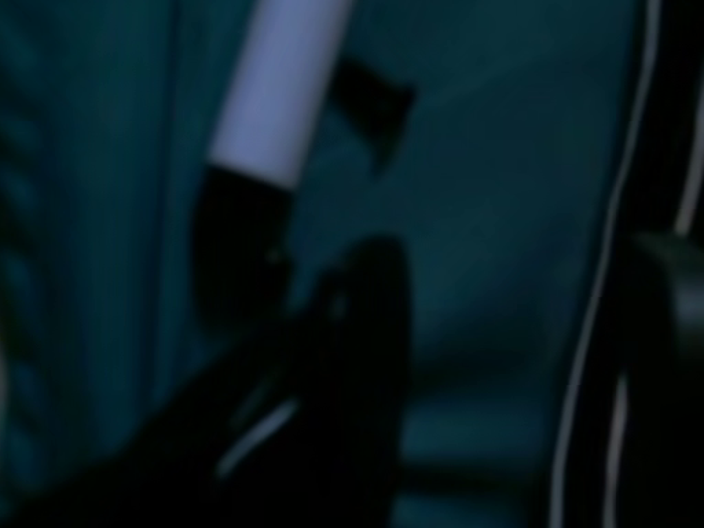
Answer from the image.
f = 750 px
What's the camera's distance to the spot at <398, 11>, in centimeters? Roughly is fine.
About 17 centimeters from the camera.
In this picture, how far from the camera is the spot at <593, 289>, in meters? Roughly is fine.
The camera is 0.17 meters from the spot at <593, 289>.
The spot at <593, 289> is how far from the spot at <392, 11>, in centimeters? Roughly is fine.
I'd say 7 centimeters.
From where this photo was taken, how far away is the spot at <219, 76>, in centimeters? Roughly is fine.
The depth is 16 centimeters.
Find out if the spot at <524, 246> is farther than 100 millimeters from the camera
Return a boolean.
true
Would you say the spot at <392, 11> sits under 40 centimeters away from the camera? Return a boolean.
true
